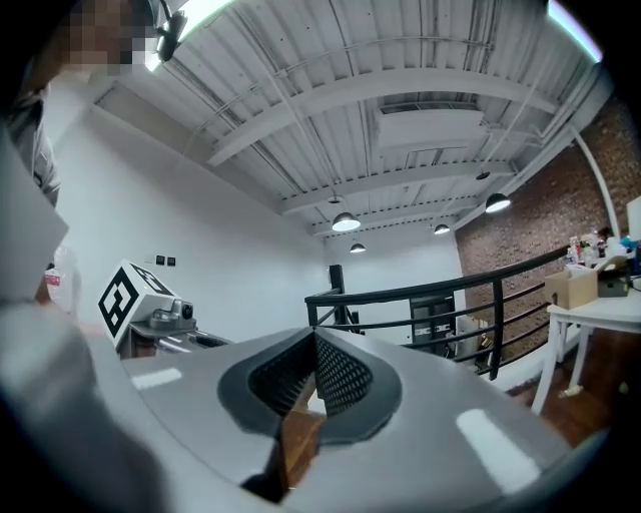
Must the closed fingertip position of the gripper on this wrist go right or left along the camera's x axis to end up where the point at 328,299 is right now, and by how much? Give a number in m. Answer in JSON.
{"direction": "right", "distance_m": 0.095}

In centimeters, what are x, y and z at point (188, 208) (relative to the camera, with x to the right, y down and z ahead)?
(-150.0, -52.6, 143.5)

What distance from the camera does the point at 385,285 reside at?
5.343 metres

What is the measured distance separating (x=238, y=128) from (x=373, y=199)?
3.339m

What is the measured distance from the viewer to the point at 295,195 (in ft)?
10.666

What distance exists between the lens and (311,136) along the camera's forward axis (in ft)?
5.896

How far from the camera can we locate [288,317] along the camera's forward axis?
3.123 meters

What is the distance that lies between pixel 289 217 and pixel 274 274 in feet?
5.076

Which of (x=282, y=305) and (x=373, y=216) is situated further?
(x=373, y=216)

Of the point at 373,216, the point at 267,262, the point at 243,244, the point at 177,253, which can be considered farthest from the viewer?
the point at 373,216

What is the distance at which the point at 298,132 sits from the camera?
1.725m

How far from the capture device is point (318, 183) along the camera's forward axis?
292.2cm

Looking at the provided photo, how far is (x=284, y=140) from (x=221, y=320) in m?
2.585

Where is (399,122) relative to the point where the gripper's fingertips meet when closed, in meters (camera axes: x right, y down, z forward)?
(0.950, -1.538, 1.161)

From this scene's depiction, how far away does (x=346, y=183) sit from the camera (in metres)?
2.880

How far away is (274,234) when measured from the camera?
10.052 feet

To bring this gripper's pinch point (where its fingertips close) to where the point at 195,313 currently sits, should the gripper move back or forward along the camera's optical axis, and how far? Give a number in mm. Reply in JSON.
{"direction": "forward", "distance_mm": 1271}

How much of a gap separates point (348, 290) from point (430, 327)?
12.801ft

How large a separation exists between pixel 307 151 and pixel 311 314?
89.22 inches

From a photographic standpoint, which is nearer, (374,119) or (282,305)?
(374,119)

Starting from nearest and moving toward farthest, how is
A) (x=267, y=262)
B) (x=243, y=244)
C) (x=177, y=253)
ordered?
(x=177, y=253)
(x=243, y=244)
(x=267, y=262)

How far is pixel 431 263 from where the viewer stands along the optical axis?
16.262 feet

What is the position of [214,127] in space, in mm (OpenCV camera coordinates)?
(-1283, -1596, 1366)

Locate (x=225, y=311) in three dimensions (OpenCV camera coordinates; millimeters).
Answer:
(-1197, 767, 1765)

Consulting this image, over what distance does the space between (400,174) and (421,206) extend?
217.9cm

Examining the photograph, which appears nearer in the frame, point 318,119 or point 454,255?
point 318,119

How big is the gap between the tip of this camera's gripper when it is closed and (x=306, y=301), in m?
1.085
